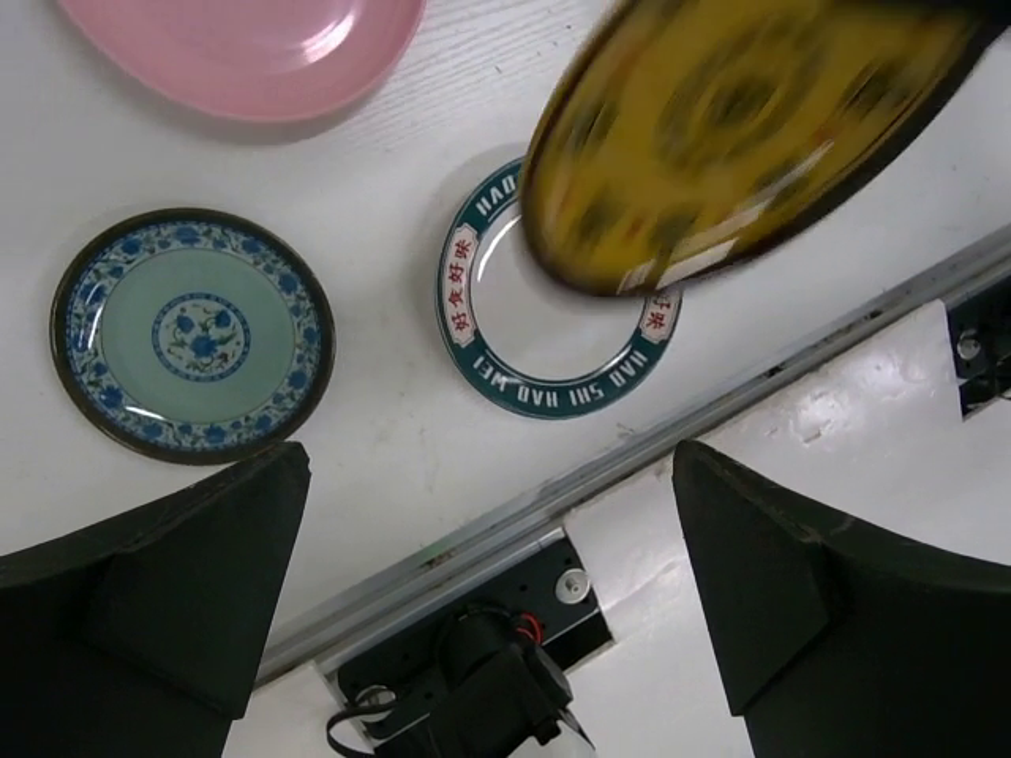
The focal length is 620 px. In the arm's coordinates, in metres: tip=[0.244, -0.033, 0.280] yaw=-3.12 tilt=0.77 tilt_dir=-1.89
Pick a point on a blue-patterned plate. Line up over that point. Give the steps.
Blue-patterned plate: pixel (191, 327)
Where the gripper would land: (374, 345)
Offset right in the picture: about -0.107 m
Offset up in the picture: about 0.015 m
Picture right, in the arm's axes = (cos(yaw), sin(yaw)) = (cos(-3.12), sin(-3.12)) = (-1.000, -0.022)
Picture up, in the arm's axes = (-sin(yaw), cos(yaw)) = (0.022, -1.000)
Move = offset right * picture right + offset up * picture up = -0.107 * (-1.000, -0.022) + 0.015 * (0.022, -1.000) = (0.107, -0.013) m
Target = tip + move = (0.244, -0.033) + (0.107, -0.013) = (0.351, -0.046) m
Length of the move = sqrt(0.107^2 + (-0.013)^2) = 0.108 m
Lined up to begin with (within 0.02 m)? 0.108 >= 0.02, so no
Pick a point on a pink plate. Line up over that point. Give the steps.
Pink plate: pixel (233, 59)
Where the gripper would land: (374, 345)
Offset right in the picture: about -0.072 m
Offset up in the picture: about 0.164 m
Picture right, in the arm's axes = (cos(yaw), sin(yaw)) = (cos(-3.12), sin(-3.12)) = (-1.000, -0.022)
Picture up, in the arm's axes = (-sin(yaw), cos(yaw)) = (0.022, -1.000)
Move = offset right * picture right + offset up * picture up = -0.072 * (-1.000, -0.022) + 0.164 * (0.022, -1.000) = (0.076, -0.162) m
Target = tip + move = (0.244, -0.033) + (0.076, -0.162) = (0.320, -0.195) m
Length of the move = sqrt(0.076^2 + (-0.162)^2) = 0.179 m
Lined up to begin with (within 0.02 m)? 0.179 >= 0.02, so no
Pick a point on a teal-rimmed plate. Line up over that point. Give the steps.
Teal-rimmed plate: pixel (545, 351)
Where the gripper would land: (374, 345)
Offset right in the picture: about 0.117 m
Offset up in the picture: about -0.009 m
Picture right, in the arm's axes = (cos(yaw), sin(yaw)) = (cos(-3.12), sin(-3.12)) = (-1.000, -0.022)
Picture up, in the arm's axes = (-sin(yaw), cos(yaw)) = (0.022, -1.000)
Move = offset right * picture right + offset up * picture up = 0.117 * (-1.000, -0.022) + (-0.009) * (0.022, -1.000) = (-0.117, 0.006) m
Target = tip + move = (0.244, -0.033) + (-0.117, 0.006) = (0.127, -0.027) m
Length of the move = sqrt((-0.117)^2 + 0.006^2) = 0.117 m
Lined up to begin with (within 0.02 m)? 0.117 >= 0.02, so no
